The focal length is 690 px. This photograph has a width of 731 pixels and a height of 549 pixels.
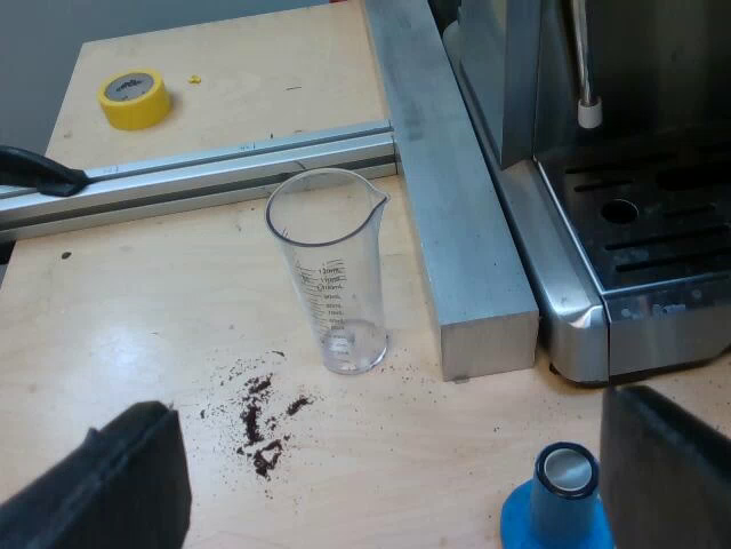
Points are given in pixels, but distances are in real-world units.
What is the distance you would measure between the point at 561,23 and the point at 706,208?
0.410ft

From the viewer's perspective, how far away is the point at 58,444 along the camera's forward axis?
1.271ft

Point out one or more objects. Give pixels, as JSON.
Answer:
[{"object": "measuring glass", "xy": [331, 269]}]

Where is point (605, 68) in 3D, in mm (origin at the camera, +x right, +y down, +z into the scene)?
(124, -121, 376)

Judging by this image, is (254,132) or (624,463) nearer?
(624,463)

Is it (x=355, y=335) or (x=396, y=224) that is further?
(x=396, y=224)

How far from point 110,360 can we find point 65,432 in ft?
0.17

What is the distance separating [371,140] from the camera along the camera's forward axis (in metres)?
0.49

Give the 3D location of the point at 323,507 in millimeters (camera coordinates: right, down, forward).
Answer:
(-25, 107, 346)

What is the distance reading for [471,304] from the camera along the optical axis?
356mm

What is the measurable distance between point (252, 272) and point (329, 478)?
6.30 inches

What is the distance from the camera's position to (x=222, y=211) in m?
0.50

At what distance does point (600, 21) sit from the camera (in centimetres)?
35.5

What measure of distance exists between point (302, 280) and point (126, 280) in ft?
0.60

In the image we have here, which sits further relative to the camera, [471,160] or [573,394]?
[471,160]

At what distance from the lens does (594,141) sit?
16.19 inches

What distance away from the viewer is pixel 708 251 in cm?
35.4

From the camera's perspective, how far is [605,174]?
39.9 cm
